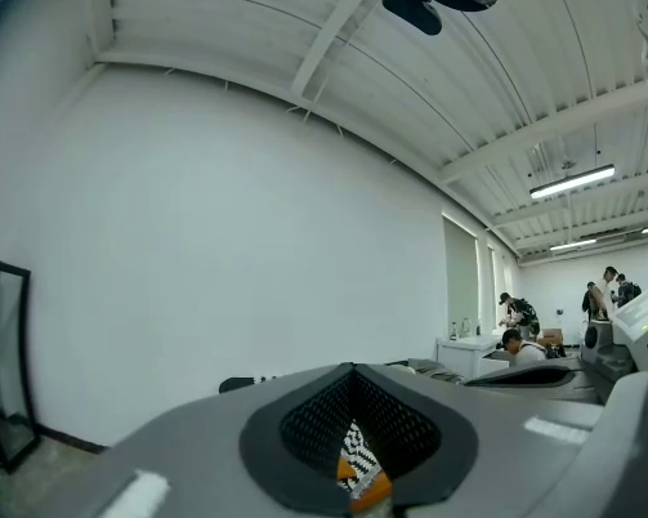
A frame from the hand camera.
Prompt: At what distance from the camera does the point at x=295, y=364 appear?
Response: 1123 millimeters.

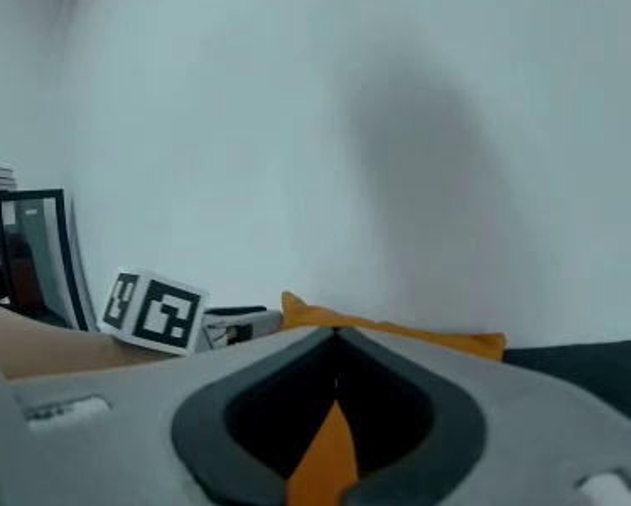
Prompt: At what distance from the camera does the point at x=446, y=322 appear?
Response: 441 millimeters.

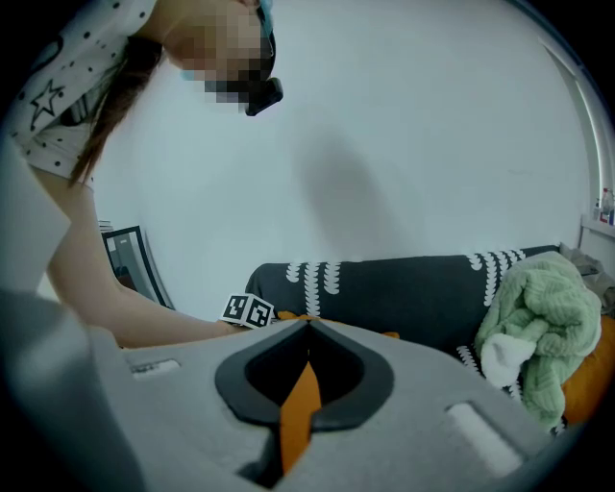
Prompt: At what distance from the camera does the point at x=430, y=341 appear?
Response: 319 millimeters.

